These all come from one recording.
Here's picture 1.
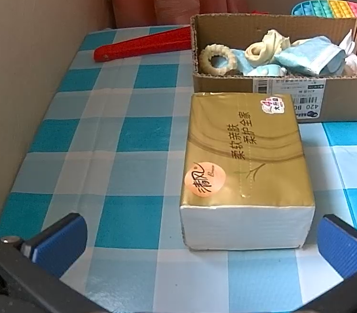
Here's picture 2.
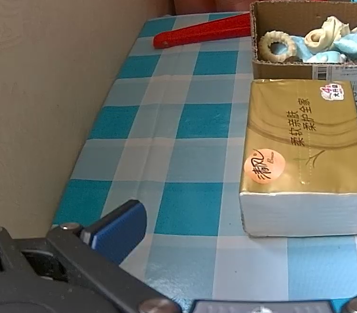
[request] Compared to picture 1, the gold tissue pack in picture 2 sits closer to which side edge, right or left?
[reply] right
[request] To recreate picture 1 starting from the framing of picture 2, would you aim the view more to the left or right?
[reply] right
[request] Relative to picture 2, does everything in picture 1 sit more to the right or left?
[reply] left
